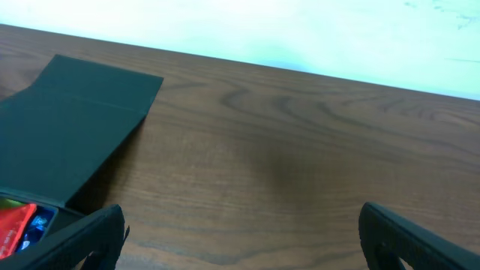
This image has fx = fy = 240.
1. If objects were handed over in order from the top of the image to the bottom, which of the red snack packet at 16,216 or the lid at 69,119 would be handed over first?
the lid
2. From the wrist camera's view, which side of the red snack packet at 16,216 faces away from the gripper: left or right?
left
3. Suppose the picture is rotated 270 degrees clockwise. Is the red snack packet at 16,216 then in the top or bottom half?
bottom
4. Which way, right or left, should the robot turn its wrist to bring the lid to the middle of the picture?
left
